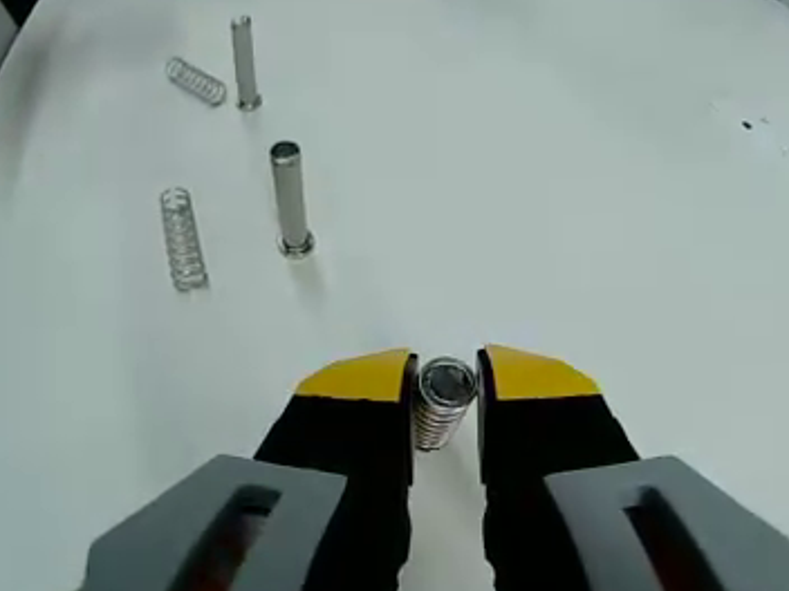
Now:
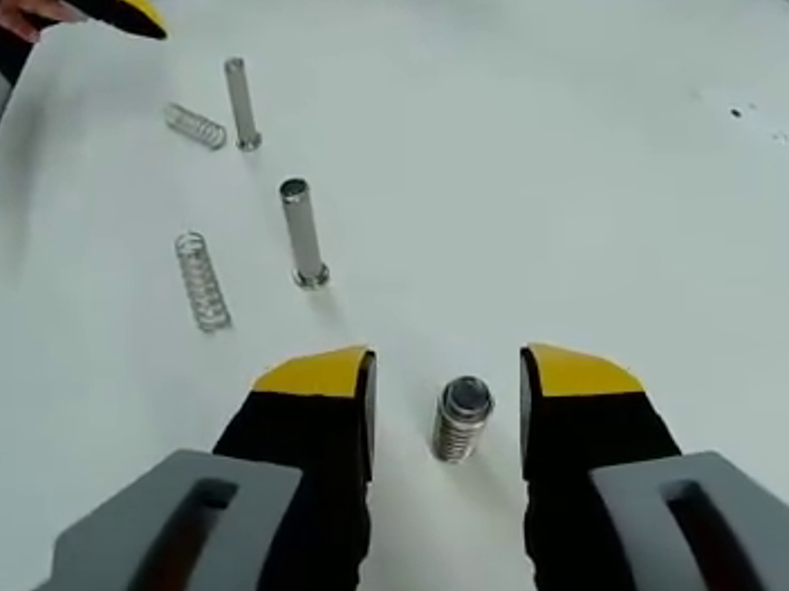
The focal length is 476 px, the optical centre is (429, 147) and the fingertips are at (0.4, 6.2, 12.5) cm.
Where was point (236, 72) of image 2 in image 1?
[242, 30]
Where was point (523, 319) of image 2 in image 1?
[508, 309]
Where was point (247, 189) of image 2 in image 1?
[242, 149]
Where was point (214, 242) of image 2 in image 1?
[199, 200]
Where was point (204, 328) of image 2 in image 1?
[179, 286]
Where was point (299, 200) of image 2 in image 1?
[289, 163]
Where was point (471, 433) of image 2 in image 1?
[449, 422]
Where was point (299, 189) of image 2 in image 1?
[290, 152]
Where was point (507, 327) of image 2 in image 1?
[488, 316]
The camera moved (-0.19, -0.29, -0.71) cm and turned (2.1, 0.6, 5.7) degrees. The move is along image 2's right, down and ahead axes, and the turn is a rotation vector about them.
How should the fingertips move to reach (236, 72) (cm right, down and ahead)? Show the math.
Same point in image 1: (242, 30)
Lens distortion: too large to triangulate
Depth ≈ 25.1 cm
Right of the camera ≈ -10.9 cm
Down from the camera ≈ -4.2 cm
Offset = (right, down, depth) − fingertips = (-10.9, -4.2, 25.1) − (0.4, 6.2, 12.5) = (-11.3, -10.4, 12.6) cm
Between the fingers? no
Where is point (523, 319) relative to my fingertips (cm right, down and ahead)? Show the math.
Same point in image 1: (508, 309)
Lens distortion: small
With the camera's turn undone = (508, 309) rotated by (-2.1, -0.6, -5.7) degrees = (521, 320)
Parallax in x = 521 − 523 = -2 px, too small to triangulate
Depth ≈ 20.1 cm
Right of the camera ≈ 4.2 cm
Down from the camera ≈ 7.7 cm
Offset = (right, down, depth) − fingertips = (4.2, 7.7, 20.1) − (0.4, 6.2, 12.5) = (3.8, 1.5, 7.6) cm
Between the fingers? no
